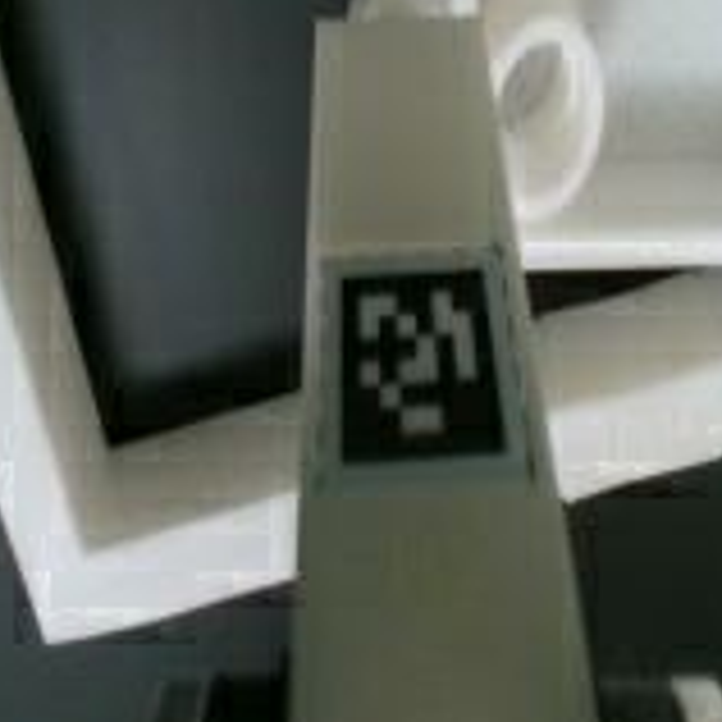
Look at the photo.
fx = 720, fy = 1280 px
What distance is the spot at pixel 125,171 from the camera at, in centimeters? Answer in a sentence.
The camera is separated from the spot at pixel 125,171 by 22.0 cm.
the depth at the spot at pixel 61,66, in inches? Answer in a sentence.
In camera coordinates, the spot at pixel 61,66 has a depth of 8.2 in.
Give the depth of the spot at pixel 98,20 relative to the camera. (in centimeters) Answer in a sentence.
The camera is separated from the spot at pixel 98,20 by 20.5 cm.
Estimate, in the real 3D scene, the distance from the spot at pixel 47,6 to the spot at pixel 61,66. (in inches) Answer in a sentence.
The real-world distance between the spot at pixel 47,6 and the spot at pixel 61,66 is approximately 0.4 in.
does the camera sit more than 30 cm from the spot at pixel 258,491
no
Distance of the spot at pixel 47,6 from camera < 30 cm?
yes
